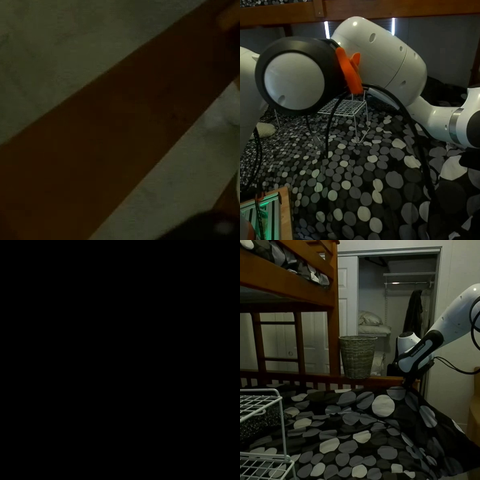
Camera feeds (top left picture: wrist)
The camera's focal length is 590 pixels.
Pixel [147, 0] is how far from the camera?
1228 millimetres
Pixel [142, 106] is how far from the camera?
441 millimetres
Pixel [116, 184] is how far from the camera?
390 millimetres
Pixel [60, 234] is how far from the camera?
342 millimetres
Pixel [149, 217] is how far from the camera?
1556 millimetres
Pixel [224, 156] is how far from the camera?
1347 millimetres
